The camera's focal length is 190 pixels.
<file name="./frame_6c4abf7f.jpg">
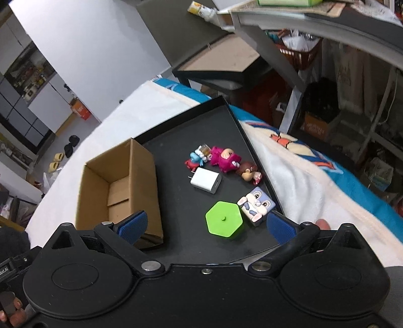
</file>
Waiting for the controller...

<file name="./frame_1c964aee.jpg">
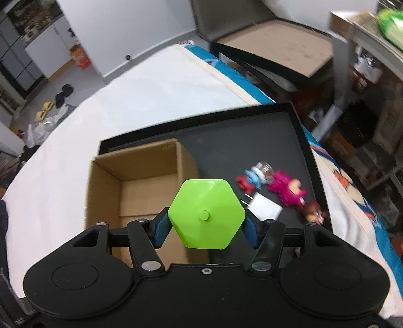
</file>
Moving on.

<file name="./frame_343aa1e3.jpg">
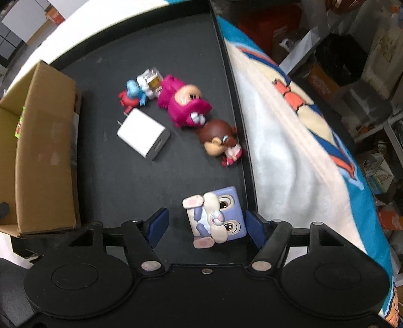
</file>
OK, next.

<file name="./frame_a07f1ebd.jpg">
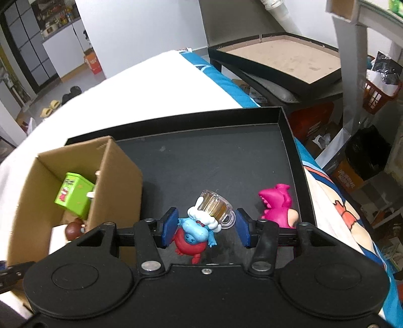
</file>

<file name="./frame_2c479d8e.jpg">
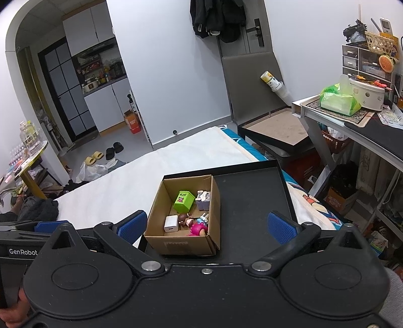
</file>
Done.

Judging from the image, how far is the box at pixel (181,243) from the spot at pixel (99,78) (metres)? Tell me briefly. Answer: Close to 3.190 m.
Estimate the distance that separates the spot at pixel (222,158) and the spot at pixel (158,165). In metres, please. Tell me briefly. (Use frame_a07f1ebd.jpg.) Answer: About 0.096 m, straight-line.
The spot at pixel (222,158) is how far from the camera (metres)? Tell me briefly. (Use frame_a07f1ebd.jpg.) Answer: Looks like 0.267 m.
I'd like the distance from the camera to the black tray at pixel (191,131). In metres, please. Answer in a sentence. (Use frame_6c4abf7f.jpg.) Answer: The depth is 0.452 m.
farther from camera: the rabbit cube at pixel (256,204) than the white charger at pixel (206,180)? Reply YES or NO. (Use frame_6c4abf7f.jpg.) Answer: NO
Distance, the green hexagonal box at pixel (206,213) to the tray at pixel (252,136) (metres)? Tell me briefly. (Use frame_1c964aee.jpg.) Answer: roughly 0.268 m
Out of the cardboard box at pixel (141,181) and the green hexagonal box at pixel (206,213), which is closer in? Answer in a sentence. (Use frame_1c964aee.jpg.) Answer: The green hexagonal box sits closer.
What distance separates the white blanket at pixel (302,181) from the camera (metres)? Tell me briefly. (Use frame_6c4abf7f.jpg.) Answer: 0.289 m from the camera.
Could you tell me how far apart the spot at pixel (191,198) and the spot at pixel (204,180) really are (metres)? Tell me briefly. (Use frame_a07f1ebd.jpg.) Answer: approx 0.031 m
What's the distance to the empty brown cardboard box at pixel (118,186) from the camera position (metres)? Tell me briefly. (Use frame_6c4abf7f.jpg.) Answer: Roughly 0.428 m.
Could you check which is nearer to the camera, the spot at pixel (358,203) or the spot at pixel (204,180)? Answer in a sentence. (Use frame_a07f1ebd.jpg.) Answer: The closer one is the spot at pixel (204,180).
